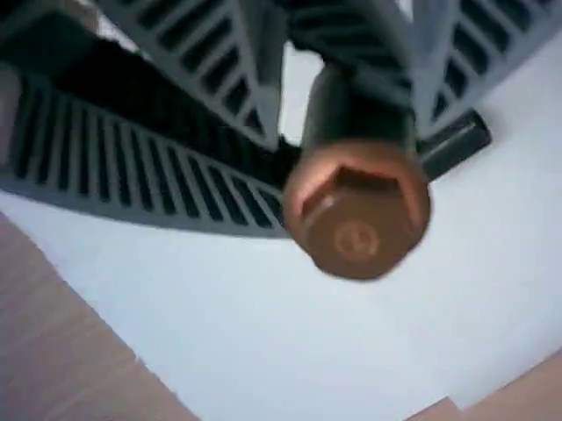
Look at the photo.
<question>Report the point-to-point distance between the spot at pixel 104,331 and the spot at pixel 327,389. In cm, please. Reply in plain English.</question>
<answer>From the spot at pixel 104,331 to the spot at pixel 327,389 it is 16.8 cm.</answer>
<question>Report the point-to-point distance between the spot at pixel 313,383 and the spot at pixel 320,364. In cm, please. Reply in plain English.</question>
<answer>From the spot at pixel 313,383 to the spot at pixel 320,364 it is 1.5 cm.</answer>
<question>Report the point-to-point distance between the spot at pixel 384,388 and the spot at pixel 201,336. In cm, please. Reply in plain English.</question>
<answer>From the spot at pixel 384,388 to the spot at pixel 201,336 it is 14.5 cm.</answer>
<question>depth from camera for the spot at pixel 313,383
In cm, please. Reply in plain English.</question>
<answer>Looking through the camera, the spot at pixel 313,383 is about 29.8 cm away.</answer>
<question>Can you tell how far the spot at pixel 104,331 is from the camera, in cm? Reply in plain English.</question>
<answer>The range from the camera to the spot at pixel 104,331 is 28.7 cm.</answer>
<question>Tell me the distance from the camera to the spot at pixel 201,336. In cm, please. Reply in plain English.</question>
<answer>The z-distance from the camera to the spot at pixel 201,336 is 29.6 cm.</answer>
